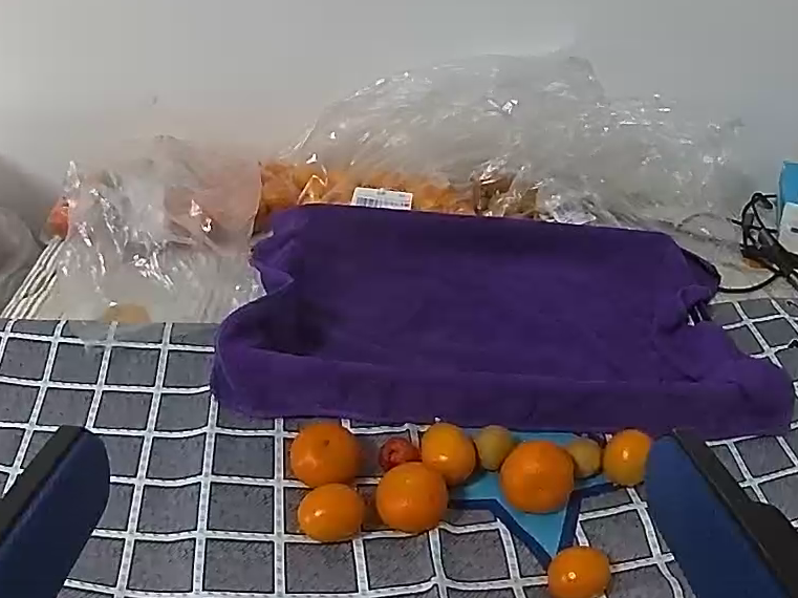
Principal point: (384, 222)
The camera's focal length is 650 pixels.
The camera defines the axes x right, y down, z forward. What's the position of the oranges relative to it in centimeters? (1.7, 13.0, 32.1)
